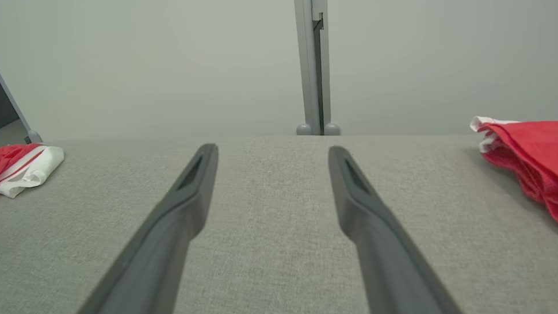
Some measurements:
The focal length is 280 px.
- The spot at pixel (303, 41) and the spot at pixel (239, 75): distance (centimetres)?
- Looks like 17.7 centimetres.
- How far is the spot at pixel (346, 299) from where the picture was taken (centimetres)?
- 19.6 centimetres.
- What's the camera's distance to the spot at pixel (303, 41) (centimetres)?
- The spot at pixel (303, 41) sits about 60.4 centimetres away.
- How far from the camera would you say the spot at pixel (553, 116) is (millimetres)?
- Somewhere near 558 millimetres.
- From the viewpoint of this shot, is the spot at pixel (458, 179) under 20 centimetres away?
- no
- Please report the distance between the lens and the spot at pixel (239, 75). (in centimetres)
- 67.6 centimetres from the camera.
